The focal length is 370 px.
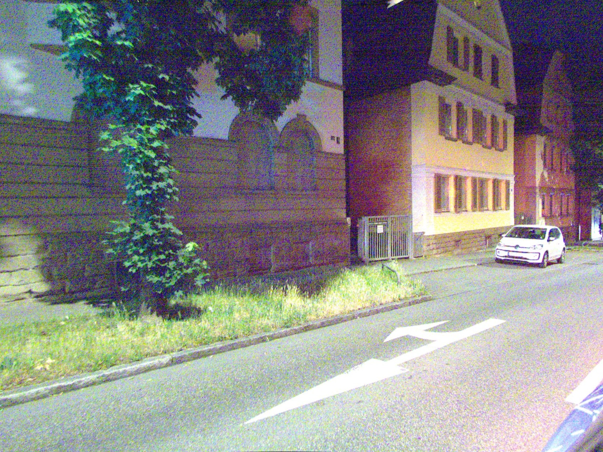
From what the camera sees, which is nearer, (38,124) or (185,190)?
(38,124)

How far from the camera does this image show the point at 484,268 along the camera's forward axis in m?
12.3

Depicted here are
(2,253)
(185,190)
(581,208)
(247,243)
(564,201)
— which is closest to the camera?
(2,253)

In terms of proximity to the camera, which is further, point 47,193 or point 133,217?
point 47,193

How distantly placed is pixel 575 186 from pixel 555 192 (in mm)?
4597

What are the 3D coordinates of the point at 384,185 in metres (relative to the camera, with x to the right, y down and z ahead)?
(3.59, -1.68, 16.23)

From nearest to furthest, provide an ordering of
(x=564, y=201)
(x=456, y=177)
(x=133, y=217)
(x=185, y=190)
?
(x=133, y=217) < (x=185, y=190) < (x=456, y=177) < (x=564, y=201)

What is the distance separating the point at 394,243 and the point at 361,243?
330 centimetres

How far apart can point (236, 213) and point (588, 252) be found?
19.8 m

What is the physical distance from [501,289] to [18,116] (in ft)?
33.8

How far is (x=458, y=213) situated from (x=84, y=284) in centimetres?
1464

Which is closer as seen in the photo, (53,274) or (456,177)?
(53,274)

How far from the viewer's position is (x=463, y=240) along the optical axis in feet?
55.3

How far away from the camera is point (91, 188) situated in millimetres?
6706

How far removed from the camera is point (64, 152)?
6.43 metres

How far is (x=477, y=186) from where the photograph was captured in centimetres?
1764

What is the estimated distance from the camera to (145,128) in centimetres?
471

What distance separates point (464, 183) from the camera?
17.5m

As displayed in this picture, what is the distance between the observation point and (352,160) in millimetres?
17465

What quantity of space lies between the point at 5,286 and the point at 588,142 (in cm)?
2849

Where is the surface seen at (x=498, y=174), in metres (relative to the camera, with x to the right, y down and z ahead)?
(10.02, -2.55, 19.42)

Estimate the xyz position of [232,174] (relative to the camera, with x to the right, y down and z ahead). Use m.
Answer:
(-1.63, -1.19, 8.80)

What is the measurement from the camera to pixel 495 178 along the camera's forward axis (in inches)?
752
